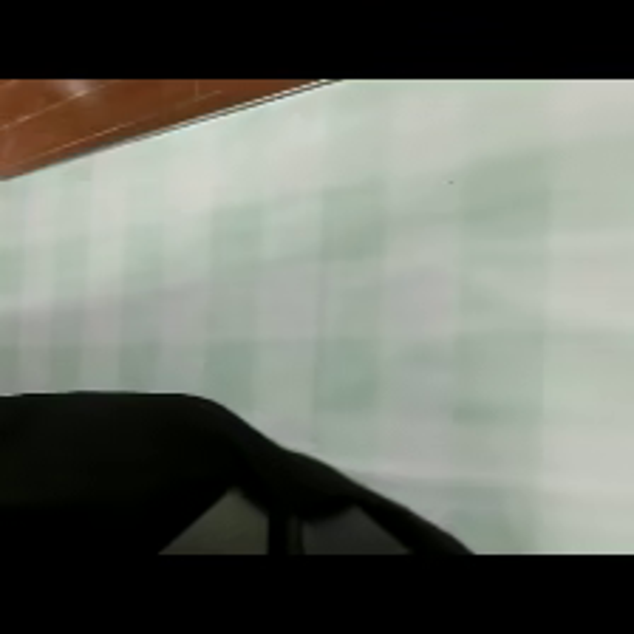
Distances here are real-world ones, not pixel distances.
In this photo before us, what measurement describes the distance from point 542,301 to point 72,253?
33.9cm

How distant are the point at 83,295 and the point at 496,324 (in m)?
0.302

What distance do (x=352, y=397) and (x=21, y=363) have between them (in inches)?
11.92

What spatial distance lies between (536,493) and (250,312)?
181mm

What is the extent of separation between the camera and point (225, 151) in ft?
1.294

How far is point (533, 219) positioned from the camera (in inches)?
11.15

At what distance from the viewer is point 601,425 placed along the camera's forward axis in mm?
263

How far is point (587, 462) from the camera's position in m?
0.265

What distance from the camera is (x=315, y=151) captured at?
13.95 inches

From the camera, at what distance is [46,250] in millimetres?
503

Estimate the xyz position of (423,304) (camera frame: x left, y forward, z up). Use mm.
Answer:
(-71, 312, 23)

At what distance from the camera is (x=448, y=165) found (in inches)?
12.12

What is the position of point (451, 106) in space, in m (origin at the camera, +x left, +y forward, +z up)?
(-0.084, 0.309, 0.117)

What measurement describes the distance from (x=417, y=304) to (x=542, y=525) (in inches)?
4.44

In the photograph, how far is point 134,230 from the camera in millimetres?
442

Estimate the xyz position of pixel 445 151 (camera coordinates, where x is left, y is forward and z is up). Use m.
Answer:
(-0.081, 0.309, 0.096)

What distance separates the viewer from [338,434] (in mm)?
337

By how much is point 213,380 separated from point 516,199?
0.645ft
